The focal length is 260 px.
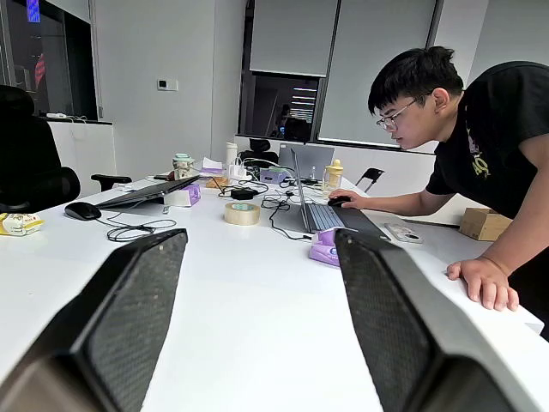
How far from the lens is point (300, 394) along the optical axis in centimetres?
28.6

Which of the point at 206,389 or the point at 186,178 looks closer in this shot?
the point at 206,389

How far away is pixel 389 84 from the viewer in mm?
675

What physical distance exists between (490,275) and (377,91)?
1.690ft

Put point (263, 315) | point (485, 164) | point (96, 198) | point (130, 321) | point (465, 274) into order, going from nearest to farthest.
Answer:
1. point (130, 321)
2. point (263, 315)
3. point (465, 274)
4. point (485, 164)
5. point (96, 198)

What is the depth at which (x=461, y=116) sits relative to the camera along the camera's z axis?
2.280 ft

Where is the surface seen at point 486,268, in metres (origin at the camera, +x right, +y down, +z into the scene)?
(0.444, 0.095, 0.526)

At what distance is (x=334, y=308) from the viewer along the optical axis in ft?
1.44

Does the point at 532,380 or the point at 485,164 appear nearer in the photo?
the point at 532,380

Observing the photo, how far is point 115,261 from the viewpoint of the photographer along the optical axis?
6.8cm

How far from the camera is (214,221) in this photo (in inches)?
31.32

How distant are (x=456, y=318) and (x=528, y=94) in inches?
29.74

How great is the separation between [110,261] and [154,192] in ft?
2.55

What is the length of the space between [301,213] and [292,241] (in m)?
0.27

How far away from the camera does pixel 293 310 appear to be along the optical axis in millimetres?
423

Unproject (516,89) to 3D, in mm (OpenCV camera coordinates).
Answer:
(542, -285, 557)

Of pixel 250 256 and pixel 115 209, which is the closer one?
pixel 250 256

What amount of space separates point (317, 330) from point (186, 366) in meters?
0.19

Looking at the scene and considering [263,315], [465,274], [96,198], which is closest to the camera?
[263,315]

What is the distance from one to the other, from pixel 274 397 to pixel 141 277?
277 mm

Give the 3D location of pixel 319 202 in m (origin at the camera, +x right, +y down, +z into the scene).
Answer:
(0.229, -0.083, 1.135)

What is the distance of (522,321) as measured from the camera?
44.9cm

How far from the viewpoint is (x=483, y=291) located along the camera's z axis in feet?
1.63
